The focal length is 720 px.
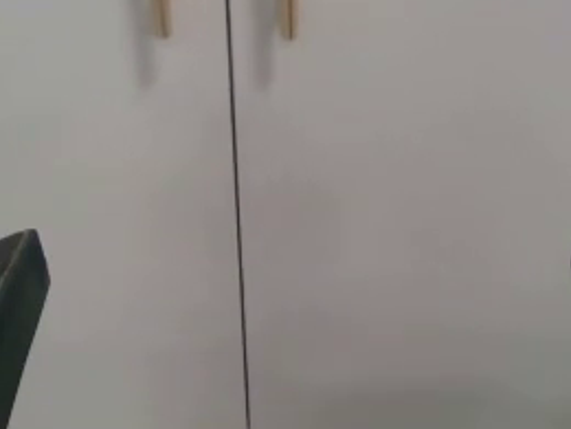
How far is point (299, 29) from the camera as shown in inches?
17.84

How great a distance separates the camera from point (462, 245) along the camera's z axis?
560mm

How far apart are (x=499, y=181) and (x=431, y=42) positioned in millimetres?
124

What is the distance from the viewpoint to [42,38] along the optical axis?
452 millimetres

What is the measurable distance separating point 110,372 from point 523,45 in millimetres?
444

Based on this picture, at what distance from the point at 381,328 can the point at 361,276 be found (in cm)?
6.7

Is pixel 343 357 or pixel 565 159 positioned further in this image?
pixel 343 357

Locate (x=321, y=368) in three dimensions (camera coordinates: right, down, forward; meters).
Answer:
(0.033, 0.143, 0.651)

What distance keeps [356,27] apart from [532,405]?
435 millimetres

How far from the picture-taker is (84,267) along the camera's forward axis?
0.567 meters

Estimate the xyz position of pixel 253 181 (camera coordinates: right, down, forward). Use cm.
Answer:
(-2.4, -2.4, 52.1)

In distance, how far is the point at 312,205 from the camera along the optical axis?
536 millimetres

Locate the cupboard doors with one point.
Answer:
(484, 163)

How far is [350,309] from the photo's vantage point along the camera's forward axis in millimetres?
603

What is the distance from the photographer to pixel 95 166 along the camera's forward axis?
51.0cm

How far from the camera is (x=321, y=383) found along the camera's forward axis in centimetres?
66.5
